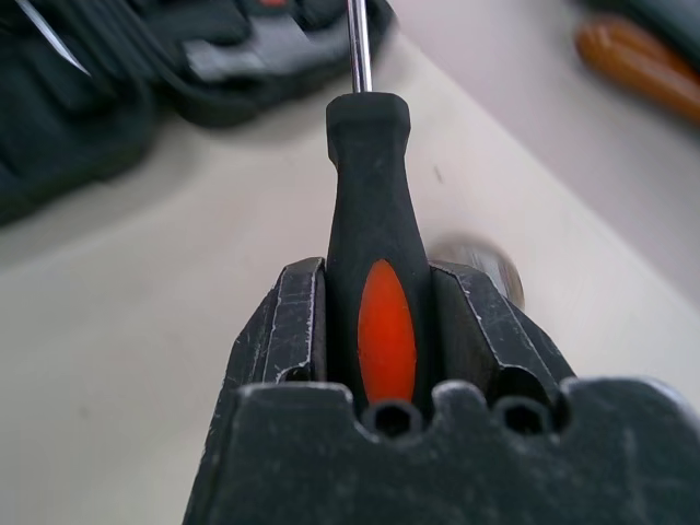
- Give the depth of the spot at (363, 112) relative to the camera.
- around 3.9 inches
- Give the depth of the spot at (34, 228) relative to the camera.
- around 6.8 inches
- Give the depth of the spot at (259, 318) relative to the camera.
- around 3.0 inches
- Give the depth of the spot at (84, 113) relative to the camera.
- around 7.6 inches
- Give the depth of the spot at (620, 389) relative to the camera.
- around 2.4 inches
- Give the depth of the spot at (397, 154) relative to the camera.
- around 3.9 inches
